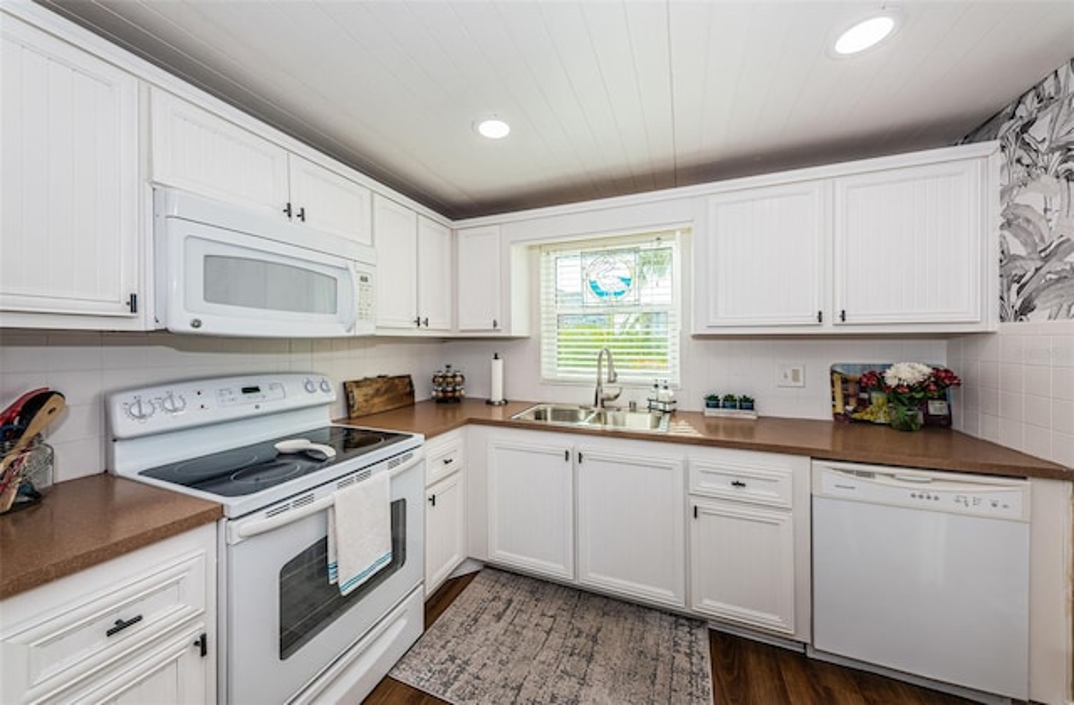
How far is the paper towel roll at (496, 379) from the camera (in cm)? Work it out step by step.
Edges: (498, 352), (496, 405)
True size ≈ 35.8 cm
Apparent size = √((498 − 496)² + (405 − 352)²) = 53 px
Focal length ≈ 410 px
Depth = focal length × true size ÷ apparent size = 410 × 35.8 ÷ 53 = 276.9 cm
